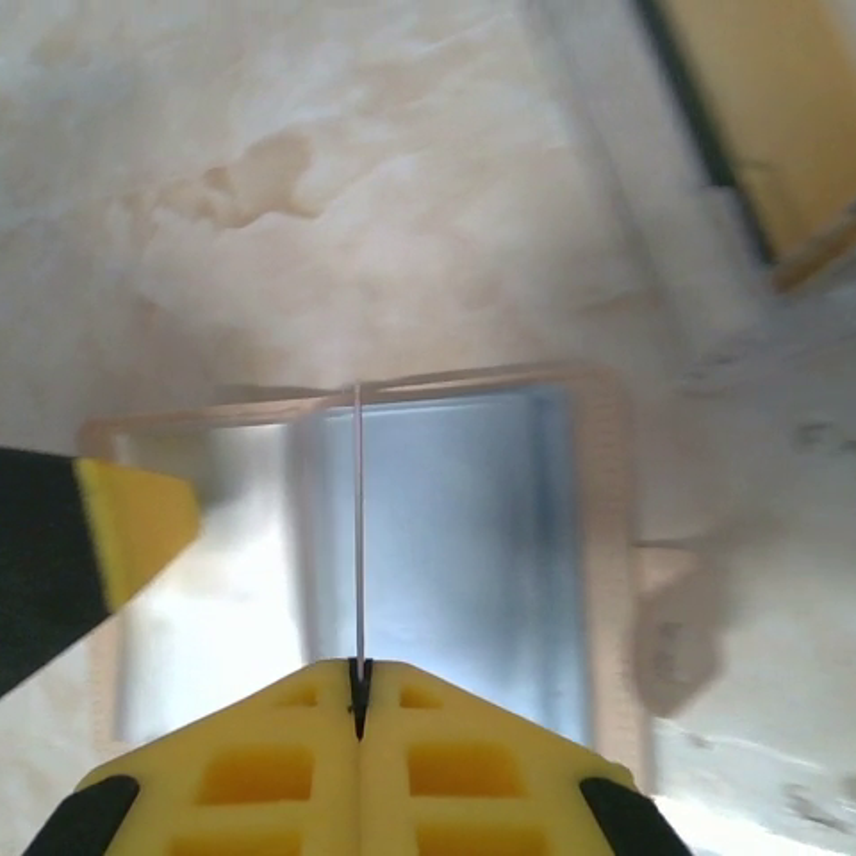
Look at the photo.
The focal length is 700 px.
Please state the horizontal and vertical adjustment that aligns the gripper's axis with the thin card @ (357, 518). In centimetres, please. Left by 0.1 cm; down by 2.8 cm.
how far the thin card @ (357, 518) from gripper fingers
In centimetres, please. 9.3 cm.
